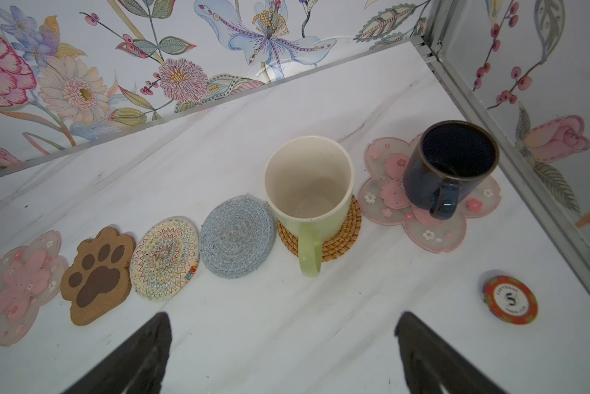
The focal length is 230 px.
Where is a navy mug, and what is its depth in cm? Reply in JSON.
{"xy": [455, 157], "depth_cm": 24.4}
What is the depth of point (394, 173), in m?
0.299
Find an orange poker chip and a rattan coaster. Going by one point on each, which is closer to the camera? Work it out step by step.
Orange poker chip: at (509, 298), depth ≈ 21.6 cm
Rattan coaster: at (341, 241), depth ≈ 27.7 cm
Comparison: 21.6 < 27.7
Closer: orange poker chip
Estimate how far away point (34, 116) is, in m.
0.449
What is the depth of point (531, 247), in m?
0.236
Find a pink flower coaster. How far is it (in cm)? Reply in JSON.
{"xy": [386, 206], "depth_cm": 28.5}
